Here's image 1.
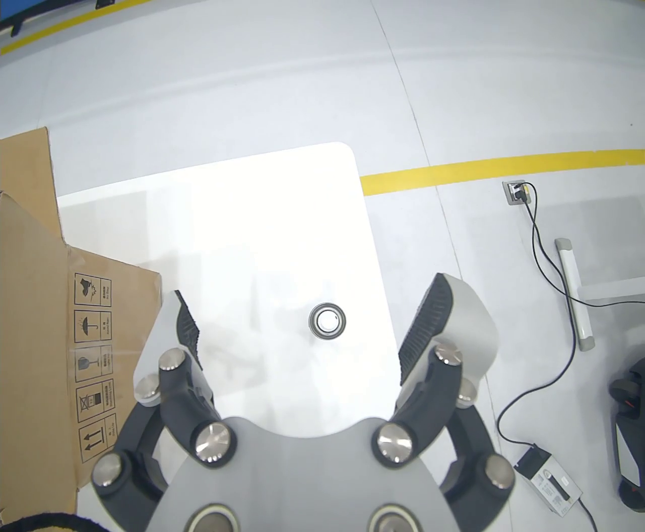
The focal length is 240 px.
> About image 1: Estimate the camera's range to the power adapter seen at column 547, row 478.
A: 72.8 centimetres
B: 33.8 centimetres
A: 72.8 centimetres
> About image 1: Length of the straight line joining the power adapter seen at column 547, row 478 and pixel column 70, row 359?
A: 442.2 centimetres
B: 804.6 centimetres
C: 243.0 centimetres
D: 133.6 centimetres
D: 133.6 centimetres
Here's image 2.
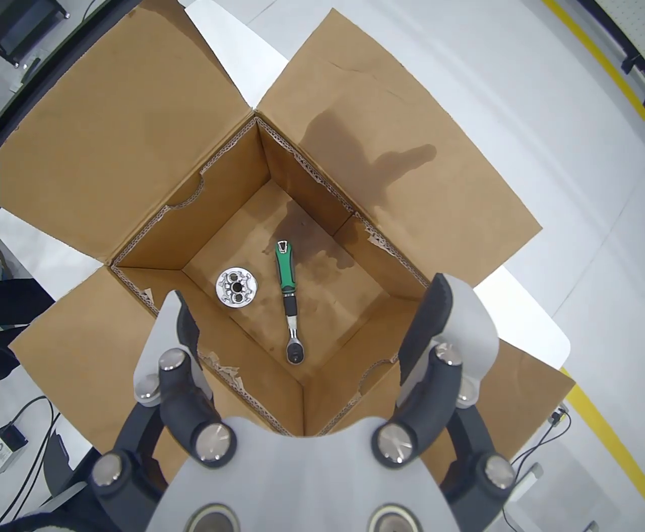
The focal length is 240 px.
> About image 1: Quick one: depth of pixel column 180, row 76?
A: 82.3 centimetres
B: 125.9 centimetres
B: 125.9 centimetres
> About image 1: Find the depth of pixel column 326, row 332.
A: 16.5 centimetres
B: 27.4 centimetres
B: 27.4 centimetres
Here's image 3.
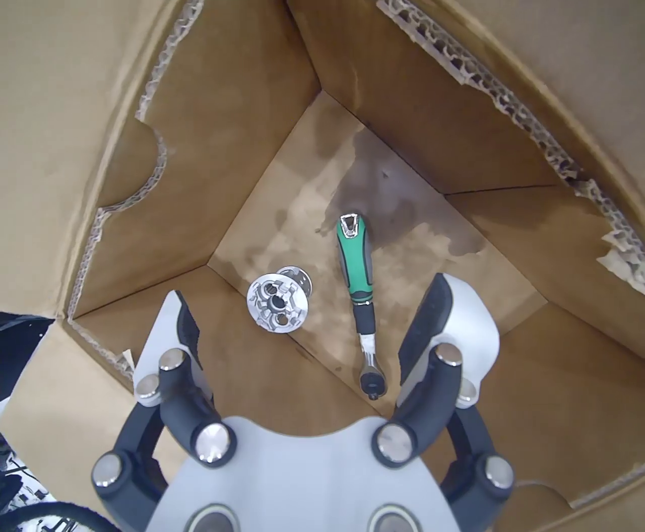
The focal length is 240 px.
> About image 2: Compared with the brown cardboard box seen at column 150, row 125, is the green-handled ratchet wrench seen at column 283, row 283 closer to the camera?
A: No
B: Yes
A: No
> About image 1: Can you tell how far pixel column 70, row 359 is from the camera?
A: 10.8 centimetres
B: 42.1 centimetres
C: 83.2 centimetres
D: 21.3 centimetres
D: 21.3 centimetres
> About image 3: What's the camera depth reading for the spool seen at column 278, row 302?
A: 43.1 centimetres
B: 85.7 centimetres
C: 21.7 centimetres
C: 21.7 centimetres
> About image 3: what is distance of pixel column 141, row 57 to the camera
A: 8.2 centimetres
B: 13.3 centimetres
A: 8.2 centimetres
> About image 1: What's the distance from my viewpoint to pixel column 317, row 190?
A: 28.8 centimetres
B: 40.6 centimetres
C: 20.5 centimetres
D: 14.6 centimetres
B: 40.6 centimetres
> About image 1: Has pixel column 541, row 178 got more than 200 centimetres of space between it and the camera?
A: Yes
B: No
B: No
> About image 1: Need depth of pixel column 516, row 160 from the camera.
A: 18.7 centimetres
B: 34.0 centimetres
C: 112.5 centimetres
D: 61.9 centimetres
C: 112.5 centimetres
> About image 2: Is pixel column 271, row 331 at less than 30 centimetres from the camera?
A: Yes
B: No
B: No
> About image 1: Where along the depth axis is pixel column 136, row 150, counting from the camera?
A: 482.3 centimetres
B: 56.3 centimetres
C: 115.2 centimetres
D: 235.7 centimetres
C: 115.2 centimetres
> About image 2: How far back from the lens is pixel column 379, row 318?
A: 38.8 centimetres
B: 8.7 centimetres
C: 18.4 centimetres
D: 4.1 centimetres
A: 38.8 centimetres
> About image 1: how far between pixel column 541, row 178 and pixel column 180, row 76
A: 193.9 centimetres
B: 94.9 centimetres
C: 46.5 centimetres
A: 193.9 centimetres
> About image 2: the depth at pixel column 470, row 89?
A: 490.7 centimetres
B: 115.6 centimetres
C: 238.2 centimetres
B: 115.6 centimetres
